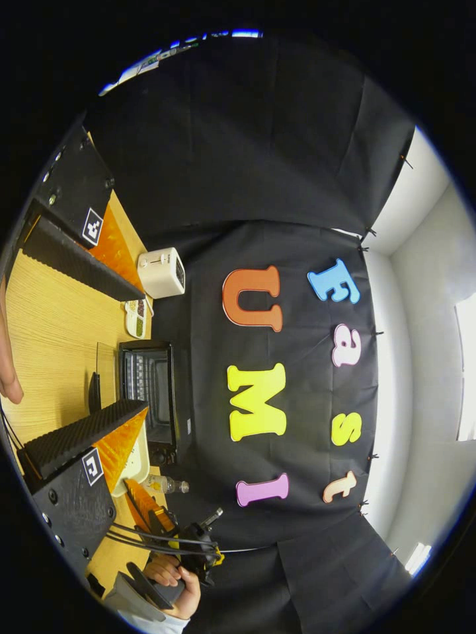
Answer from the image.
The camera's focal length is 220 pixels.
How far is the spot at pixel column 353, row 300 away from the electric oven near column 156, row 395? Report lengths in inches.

approximately 46.1 inches

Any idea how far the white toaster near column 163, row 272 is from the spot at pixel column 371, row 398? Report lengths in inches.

approximately 51.1 inches

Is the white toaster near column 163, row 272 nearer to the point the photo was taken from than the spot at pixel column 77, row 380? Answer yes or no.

no

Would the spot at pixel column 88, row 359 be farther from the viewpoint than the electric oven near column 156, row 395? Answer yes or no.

no

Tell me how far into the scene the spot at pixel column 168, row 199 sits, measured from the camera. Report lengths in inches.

approximately 30.0 inches

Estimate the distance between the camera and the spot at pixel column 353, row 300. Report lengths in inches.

approximately 40.0 inches

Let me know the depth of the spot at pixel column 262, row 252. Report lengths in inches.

approximately 37.3 inches

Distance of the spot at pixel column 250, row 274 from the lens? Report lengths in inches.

approximately 37.1 inches

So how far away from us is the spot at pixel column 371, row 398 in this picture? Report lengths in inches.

approximately 35.5 inches

